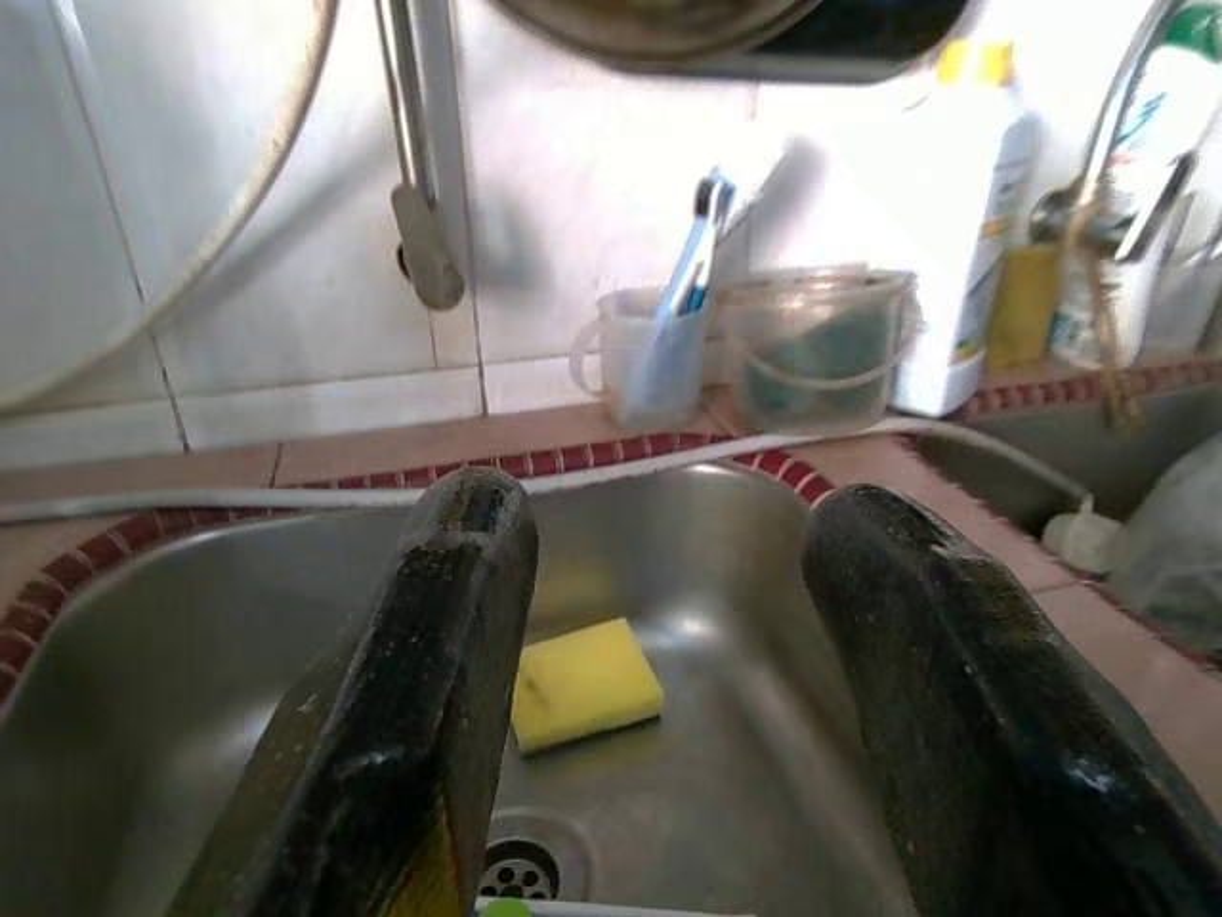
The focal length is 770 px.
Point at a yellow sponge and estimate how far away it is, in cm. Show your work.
Location: (587, 682)
Opposite edges: (567, 635), (595, 733)
Apparent span = sqrt((595 - 567)**2 + (733 - 635)**2) = 102 px
Physical span ~ 6.7 cm
Distance = focal length * physical span / apparent span = 770 * 6.7 / 102 = 50.6 cm
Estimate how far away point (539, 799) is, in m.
0.447
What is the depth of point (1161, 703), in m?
0.295
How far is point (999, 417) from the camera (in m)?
0.556
